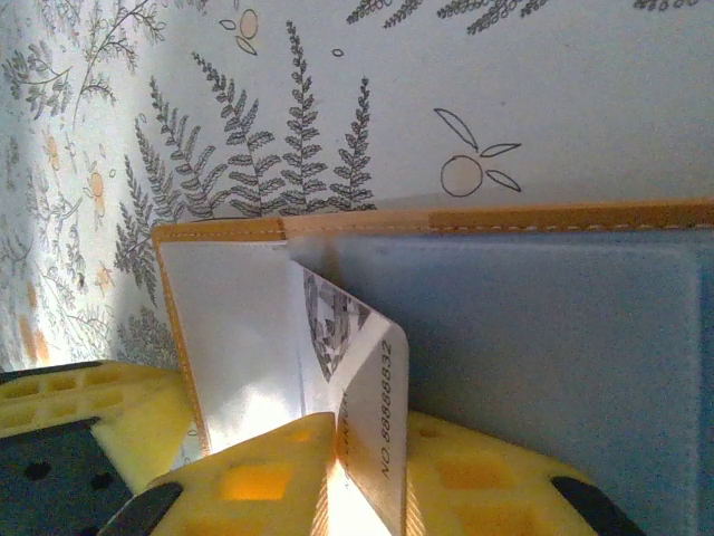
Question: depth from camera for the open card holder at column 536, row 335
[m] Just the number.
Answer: 0.072

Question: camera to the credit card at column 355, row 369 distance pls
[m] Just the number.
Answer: 0.081

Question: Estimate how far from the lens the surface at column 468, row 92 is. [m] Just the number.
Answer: 0.078

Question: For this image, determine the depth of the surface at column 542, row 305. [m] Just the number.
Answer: 0.070

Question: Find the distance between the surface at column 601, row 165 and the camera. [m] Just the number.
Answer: 0.067

